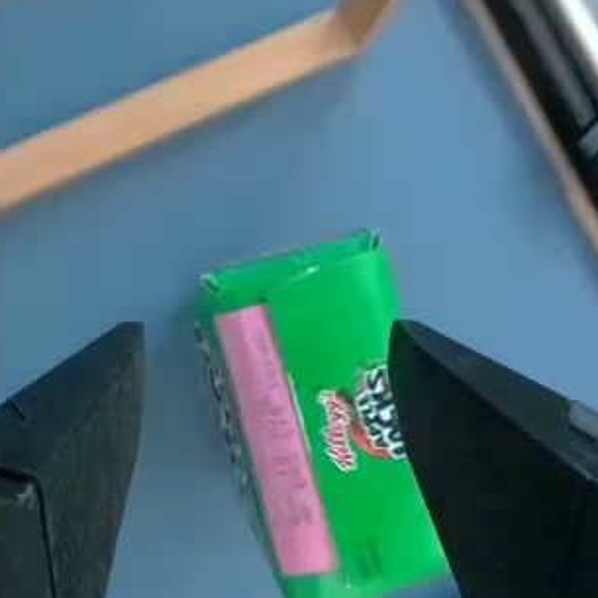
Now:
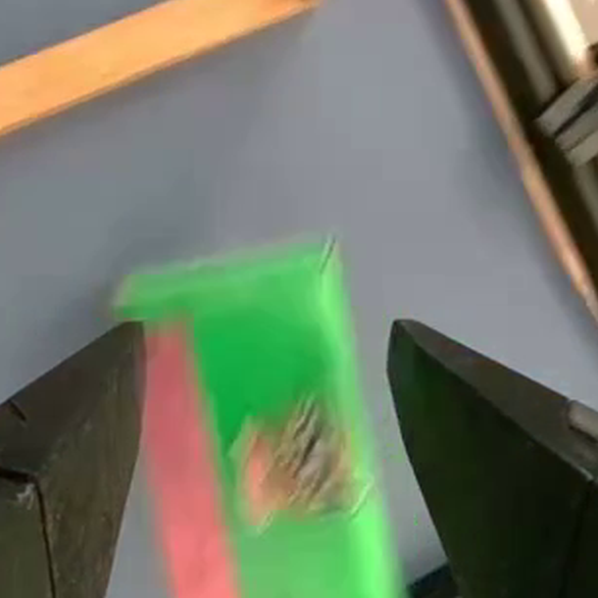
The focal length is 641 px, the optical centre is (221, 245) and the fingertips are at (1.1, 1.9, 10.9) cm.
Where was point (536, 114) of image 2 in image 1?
[577, 138]
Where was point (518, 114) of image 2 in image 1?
[560, 138]
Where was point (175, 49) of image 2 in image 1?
[244, 90]
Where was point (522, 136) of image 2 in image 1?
[565, 157]
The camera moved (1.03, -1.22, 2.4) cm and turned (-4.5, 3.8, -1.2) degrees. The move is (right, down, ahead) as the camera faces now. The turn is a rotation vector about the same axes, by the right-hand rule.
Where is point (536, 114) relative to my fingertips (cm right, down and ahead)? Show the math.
Same point in image 1: (577, 138)
Lens distortion: small
Without the rotation = (577, 138) rotated by (4.5, -3.8, 1.2) degrees = (531, 97)
Shift in y = 97 - 114 = -17 px
Pixels from centre = 97 - 245 = -148 px
Depth = (focal length * move down - pixels from centre * move ahead) / shift = (641 * (-1.22) - (-148) * 2.4) / (-17) = (-782.02 - (-355.2)) / (-17) = -426.82 / (-17) = 25.1 cm
Right of the camera = (x - centre x) * depth / focal length = (536 - 221) * 25.1 / 641 = 12.3 cm
Down from the camera = (y - centre y) * depth / focal length = (114 - 245) * 25.1 / 641 = -5.1 cm
Offset = (right, down, depth) - fingertips = (12.3, -5.1, 25.1) - (1.1, 1.9, 10.9) = (11.2, -7.0, 14.2) cm
Would the fingertips close on that exact spot? no
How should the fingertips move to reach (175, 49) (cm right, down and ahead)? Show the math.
Same point in image 1: (244, 90)
Lens distortion: small
Without the rotation = (244, 90) rotated by (4.5, -3.8, 1.2) degrees = (205, 36)
Shift in x = 205 - 175 = 30 px
Pixels from centre = 205 - 221 = -16 px
Depth = (focal length * move right - pixels from centre * move ahead) / shift = (641 * 1.03 - (-16) * 2.4) / 30 = (660.23 - (-38.4)) / 30 = 698.63 / 30 = 23.3 cm
Right of the camera = (x - centre x) * depth / focal length = (175 - 221) * 23.3 / 641 = -1.7 cm
Down from the camera = (y - centre y) * depth / focal length = (49 - 245) * 23.3 / 641 = -7.1 cm
Offset = (right, down, depth) - fingertips = (-1.7, -7.1, 23.3) - (1.1, 1.9, 10.9) = (-2.8, -9.0, 12.4) cm
Would the fingertips close on that exact spot? no
